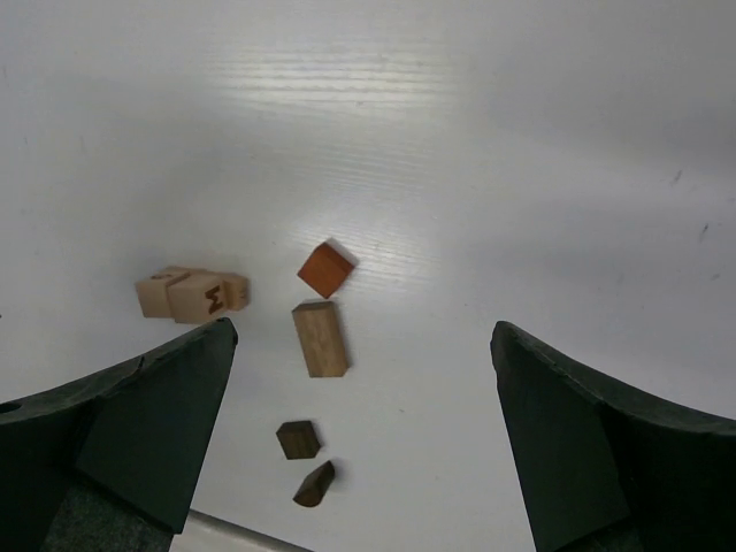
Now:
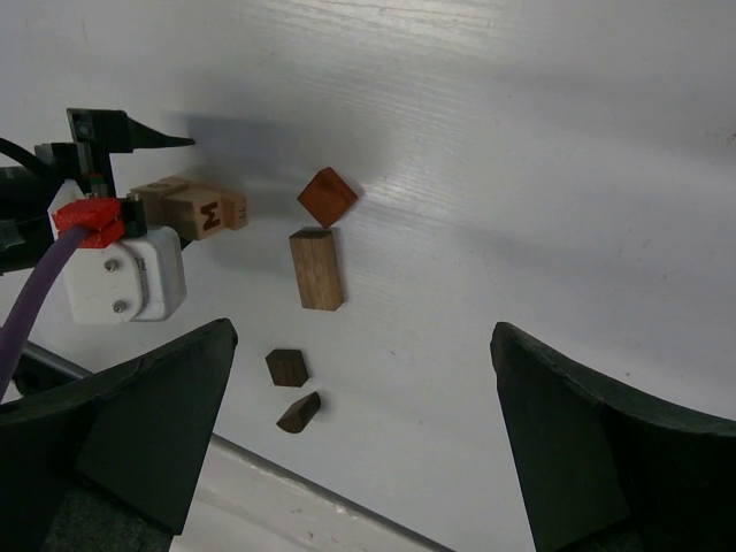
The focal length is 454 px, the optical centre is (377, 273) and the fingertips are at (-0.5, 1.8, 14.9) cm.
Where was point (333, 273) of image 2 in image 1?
[337, 340]
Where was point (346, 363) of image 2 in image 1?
[358, 428]
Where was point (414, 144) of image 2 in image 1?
[402, 214]
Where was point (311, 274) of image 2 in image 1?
[315, 343]
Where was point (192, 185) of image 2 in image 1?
[193, 272]
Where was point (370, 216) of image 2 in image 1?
[367, 283]
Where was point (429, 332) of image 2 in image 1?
[436, 385]
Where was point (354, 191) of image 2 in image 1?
[350, 261]
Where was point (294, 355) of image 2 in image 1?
[305, 426]
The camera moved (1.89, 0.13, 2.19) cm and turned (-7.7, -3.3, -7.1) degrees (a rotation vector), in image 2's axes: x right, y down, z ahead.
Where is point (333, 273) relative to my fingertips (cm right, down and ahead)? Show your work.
In image 1: (337, 340)
Lens distortion: small
Corrected for the turn = (337, 340) rotated by (7.7, 3.3, 7.1) degrees = (359, 275)
Disparity in x = 359 − 333 = 26 px
Pixels from centre = 359 − 377 = -18 px
Depth = (focal length × move right − pixels from centre × move ahead) ÷ disparity = (454 × 1.89 − (-18) × 2.19) ÷ 26 = (858.06 − (-39.42)) ÷ 26 = 897.48 ÷ 26 = 34.5 cm
Right of the camera = (x − centre x) × depth ÷ focal length = (333 − 377) × 34.5 ÷ 454 = -3.3 cm
Down from the camera = (y − centre y) × depth ÷ focal length = (273 − 273) × 34.5 ÷ 454 = 0.0 cm
Offset = (right, down, depth) − fingertips = (-3.3, 0.0, 34.5) − (-0.5, 1.8, 14.9) = (-2.8, -1.8, 19.6) cm
Between the fingers? no
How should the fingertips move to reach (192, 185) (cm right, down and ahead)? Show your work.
In image 1: (193, 272)
Lens distortion: small
Corrected for the turn = (193, 272) rotated by (7.7, 3.3, 7.1) degrees = (226, 190)
Disparity in x = 226 − 192 = 34 px
Pixels from centre = 226 − 377 = -151 px
Depth = (focal length × move right − pixels from centre × move ahead) ÷ disparity = (454 × 1.89 − (-151) × 2.19) ÷ 34 = (858.06 − (-330.69)) ÷ 34 = 1188.75 ÷ 34 = 35.0 cm
Right of the camera = (x − centre x) × depth ÷ focal length = (192 − 377) × 35.0 ÷ 454 = -14.3 cm
Down from the camera = (y − centre y) × depth ÷ focal length = (185 − 273) × 35.0 ÷ 454 = -6.8 cm
Offset = (right, down, depth) − fingertips = (-14.3, -6.8, 35.0) − (-0.5, 1.8, 14.9) = (-13.8, -8.6, 20.1) cm
Between the fingers? no
